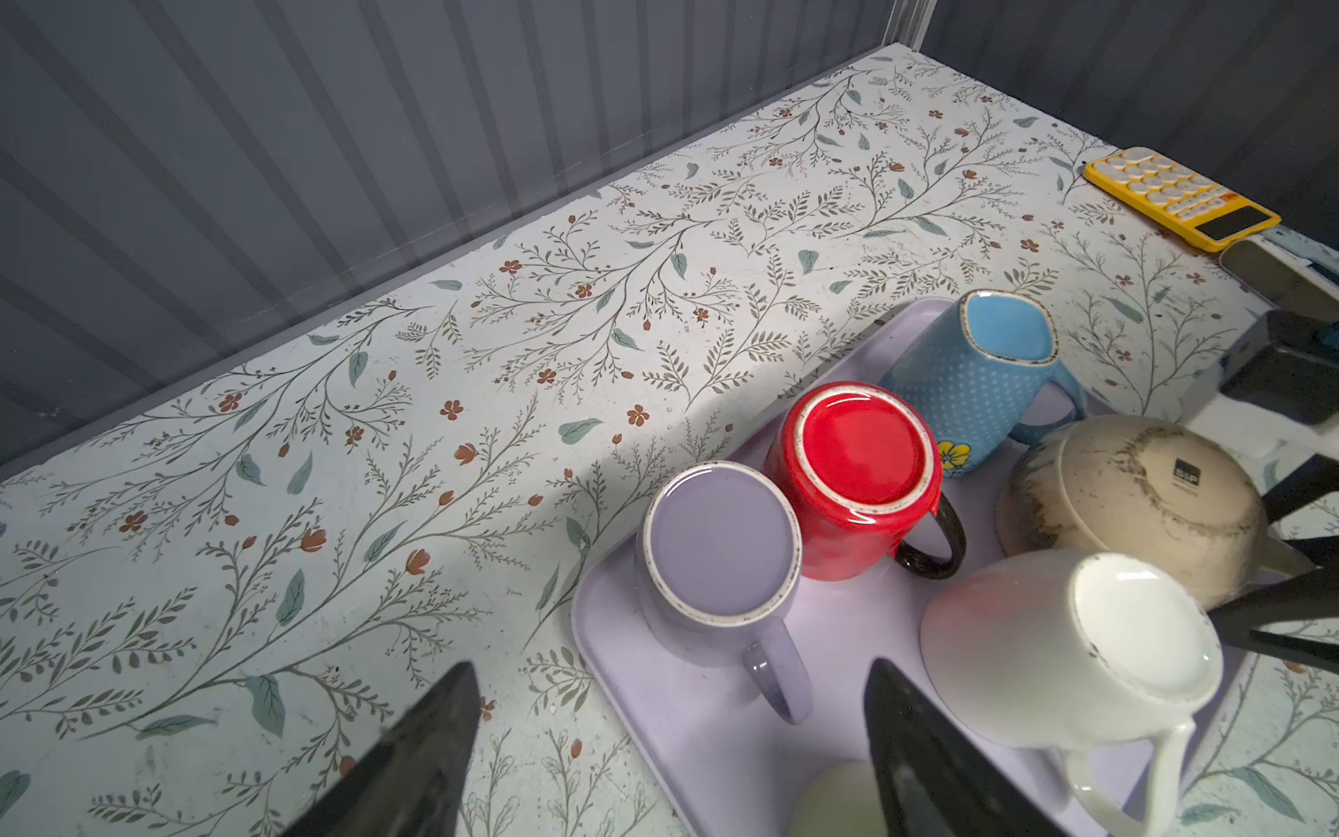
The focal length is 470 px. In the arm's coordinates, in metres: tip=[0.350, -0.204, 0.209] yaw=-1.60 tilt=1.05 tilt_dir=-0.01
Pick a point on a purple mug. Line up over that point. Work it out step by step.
Purple mug: at (718, 538)
Where the gripper would land: (682, 728)
Gap right in the picture ≈ 0.020 m
Gap up in the picture ≈ 0.068 m
Picture right, in the arm's axes = (cos(yaw), sin(yaw)) = (cos(-1.60), sin(-1.60)) = (-0.029, -1.000)
Picture up, in the arm's axes = (-sin(yaw), cos(yaw)) = (1.000, -0.029)
Move = gap right * picture right + gap up * picture up = 0.020 * (-0.029, -1.000) + 0.068 * (1.000, -0.029) = (0.067, -0.022) m
New position = tip + move = (0.350, -0.204) + (0.067, -0.022) = (0.417, -0.226) m
Length of the move = sqrt(0.067^2 + (-0.022)^2) = 0.071 m
Lined up before the move (within 0.02 m)? 0.071 >= 0.02, so no
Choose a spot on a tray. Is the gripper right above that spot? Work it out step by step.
Tray: at (732, 762)
Where the gripper would land: (682, 728)
Gap right in the picture ≈ 0.025 m
Gap up in the picture ≈ -0.014 m
Picture right, in the arm's axes = (cos(yaw), sin(yaw)) = (cos(-1.60), sin(-1.60)) = (-0.029, -1.000)
Picture up, in the arm's axes = (-sin(yaw), cos(yaw)) = (1.000, -0.029)
Move = gap right * picture right + gap up * picture up = 0.025 * (-0.029, -1.000) + (-0.014) * (1.000, -0.029) = (-0.015, -0.025) m
New position = tip + move = (0.350, -0.204) + (-0.015, -0.025) = (0.335, -0.229) m
Length of the move = sqrt((-0.015)^2 + (-0.025)^2) = 0.029 m
Lined up (within 0.02 m)? 0.029 >= 0.02, so no
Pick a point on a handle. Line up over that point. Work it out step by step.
Handle: at (1169, 742)
Where the gripper would land: (682, 728)
Gap right in the picture ≈ 0.188 m
Gap up in the picture ≈ -0.010 m
Picture right, in the arm's axes = (cos(yaw), sin(yaw)) = (cos(-1.60), sin(-1.60)) = (-0.029, -1.000)
Picture up, in the arm's axes = (-sin(yaw), cos(yaw)) = (1.000, -0.029)
Move = gap right * picture right + gap up * picture up = 0.188 * (-0.029, -1.000) + (-0.010) * (1.000, -0.029) = (-0.015, -0.188) m
New position = tip + move = (0.350, -0.204) + (-0.015, -0.188) = (0.335, -0.392) m
Length of the move = sqrt((-0.015)^2 + (-0.188)^2) = 0.189 m
Lined up before the move (within 0.02 m)? 0.189 >= 0.02, so no
